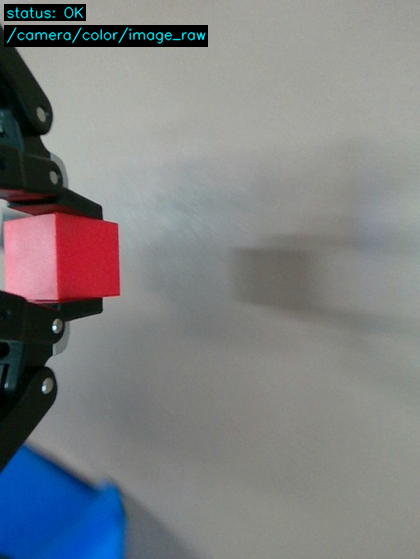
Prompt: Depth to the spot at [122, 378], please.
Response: From the lens, the spot at [122, 378] is about 30.0cm away.

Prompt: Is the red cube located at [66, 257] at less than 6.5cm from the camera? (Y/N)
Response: N

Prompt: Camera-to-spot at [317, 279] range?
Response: Along the camera's viewing axis, the spot at [317, 279] is 20.9cm out.

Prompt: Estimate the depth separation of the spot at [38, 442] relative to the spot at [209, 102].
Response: In this image, the spot at [38, 442] is behind the spot at [209, 102] by roughly 13.7cm.

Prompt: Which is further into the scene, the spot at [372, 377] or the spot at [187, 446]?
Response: From the camera's viewpoint, the farther of the spot at [372, 377] and the spot at [187, 446] is the spot at [187, 446].

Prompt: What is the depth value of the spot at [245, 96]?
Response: Along the camera's viewing axis, the spot at [245, 96] is 22.2cm out.

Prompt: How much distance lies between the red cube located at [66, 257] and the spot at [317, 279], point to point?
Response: The distance separating the red cube located at [66, 257] and the spot at [317, 279] is roughly 14.5cm.

